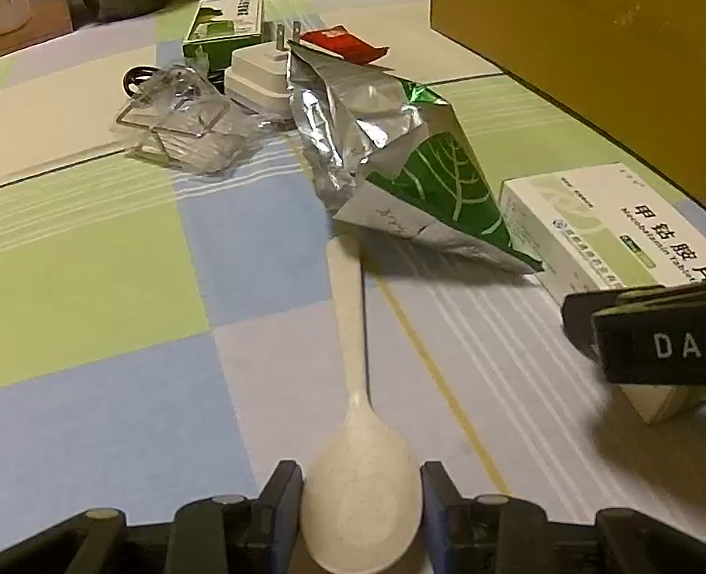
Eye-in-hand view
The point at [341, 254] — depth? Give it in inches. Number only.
9.6
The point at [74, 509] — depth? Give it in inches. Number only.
6.3
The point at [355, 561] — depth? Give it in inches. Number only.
5.4
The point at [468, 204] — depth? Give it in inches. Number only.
8.9
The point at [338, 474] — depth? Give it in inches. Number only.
6.0
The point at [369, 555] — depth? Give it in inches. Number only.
5.4
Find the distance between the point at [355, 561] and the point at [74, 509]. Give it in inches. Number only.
3.7
